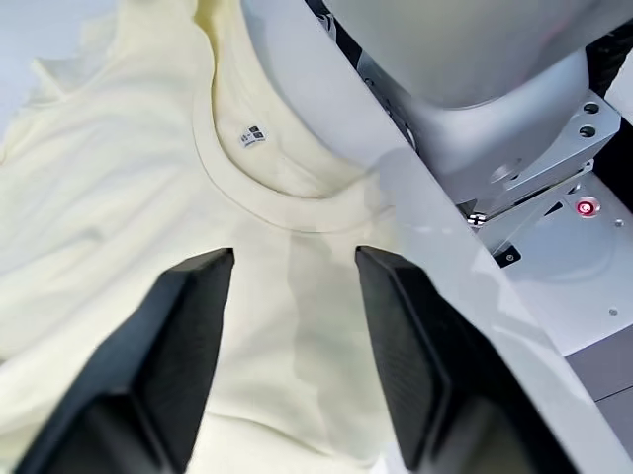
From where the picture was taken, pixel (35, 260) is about 223 millimeters away.
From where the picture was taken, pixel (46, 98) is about 293 millimeters away.
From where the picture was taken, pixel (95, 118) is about 251 millimeters away.
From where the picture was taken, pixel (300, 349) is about 132 millimeters away.
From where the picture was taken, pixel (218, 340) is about 88 millimeters away.
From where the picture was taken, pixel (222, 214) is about 177 millimeters away.
